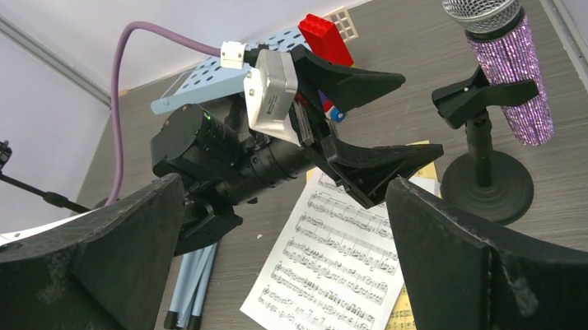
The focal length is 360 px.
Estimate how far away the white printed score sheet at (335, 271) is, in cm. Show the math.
Real size ≈ 20.6 cm
Endpoints: (276, 241), (395, 303)
Apparent size = √((395 - 276)² + (303 - 241)²) = 134 px
Depth = focal length · real size / apparent size = 360 · 20.6 / 134 = 55.3 cm
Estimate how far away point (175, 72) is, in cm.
104.6
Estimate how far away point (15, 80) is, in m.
0.933
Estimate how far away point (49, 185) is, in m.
0.959
